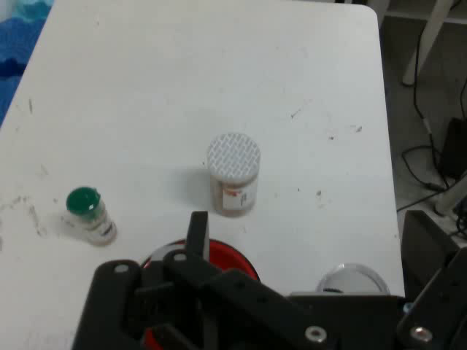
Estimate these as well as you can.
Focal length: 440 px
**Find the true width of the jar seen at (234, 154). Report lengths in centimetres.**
Maybe 5.7 centimetres.

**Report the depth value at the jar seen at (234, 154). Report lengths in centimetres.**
The jar seen at (234, 154) sits about 52.5 centimetres away.

